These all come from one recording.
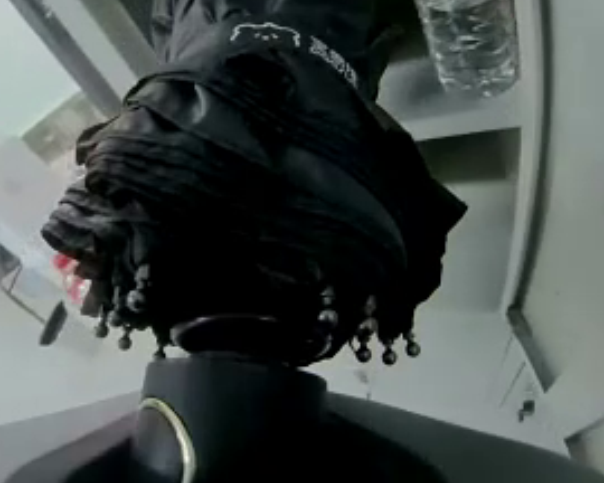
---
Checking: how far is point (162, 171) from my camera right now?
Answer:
The depth is 2.8 inches.
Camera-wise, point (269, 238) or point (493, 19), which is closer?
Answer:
Closer: point (269, 238)
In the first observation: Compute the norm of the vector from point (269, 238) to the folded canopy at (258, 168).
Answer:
About 0.7 inches apart.
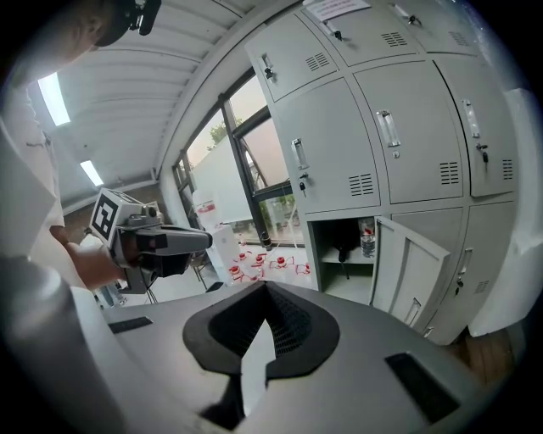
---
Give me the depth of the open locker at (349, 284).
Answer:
Close to 23.6 inches.
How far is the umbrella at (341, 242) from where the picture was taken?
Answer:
It's 23.4 inches away.
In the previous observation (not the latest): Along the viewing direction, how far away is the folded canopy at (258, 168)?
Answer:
Its depth is about 3.1 inches.
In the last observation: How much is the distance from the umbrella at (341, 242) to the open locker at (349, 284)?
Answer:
roughly 10.3 inches
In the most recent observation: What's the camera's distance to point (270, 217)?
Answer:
Around 70.6 inches.
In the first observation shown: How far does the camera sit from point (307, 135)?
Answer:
Around 3.3 inches.
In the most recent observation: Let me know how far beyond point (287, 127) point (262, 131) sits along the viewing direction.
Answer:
Just about 37.0 inches.
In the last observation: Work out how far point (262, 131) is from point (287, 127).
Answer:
Just about 46.1 inches.
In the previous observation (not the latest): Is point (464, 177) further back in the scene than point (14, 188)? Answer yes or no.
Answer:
No.
